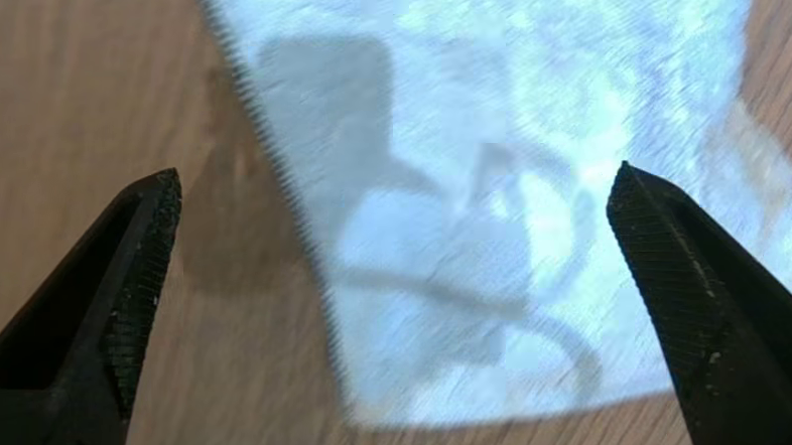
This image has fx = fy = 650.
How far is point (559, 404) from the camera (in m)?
0.265
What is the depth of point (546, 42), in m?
0.215
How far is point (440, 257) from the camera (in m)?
0.245
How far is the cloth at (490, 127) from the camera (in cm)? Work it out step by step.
Actual span ≈ 17.3 cm
Opposite edges: (289, 199), (742, 39)
Span in the image = √((742 − 289)² + (199 − 39)²) = 480 px
Depth = focal length × actual span / span in the image = 650 × 17.3 / 480 = 23.4 cm
